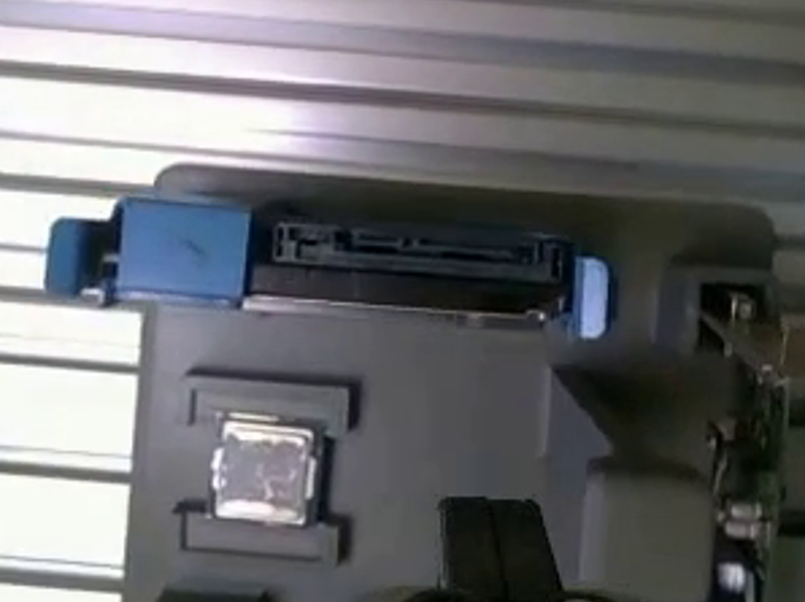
The width of the small silvery chip at (266, 462) is 34 mm.
